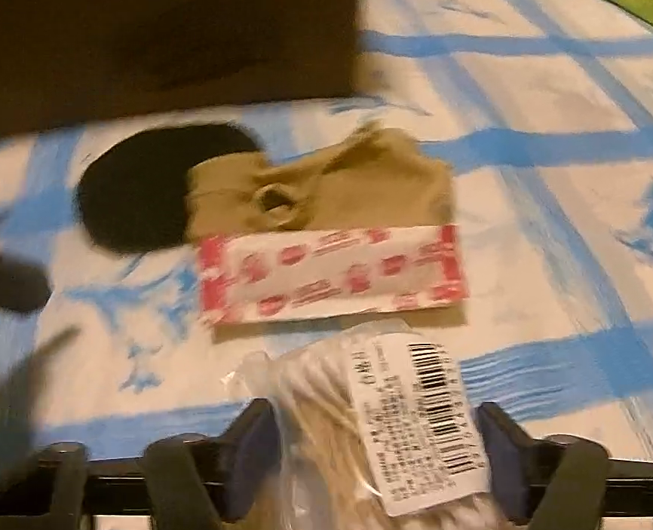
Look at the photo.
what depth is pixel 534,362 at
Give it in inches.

approx. 7 in

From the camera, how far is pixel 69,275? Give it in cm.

approx. 21 cm

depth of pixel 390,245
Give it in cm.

approx. 19 cm

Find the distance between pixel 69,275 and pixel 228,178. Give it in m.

approx. 0.07 m

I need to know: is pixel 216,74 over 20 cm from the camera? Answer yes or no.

yes

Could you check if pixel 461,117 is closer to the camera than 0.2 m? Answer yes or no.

no

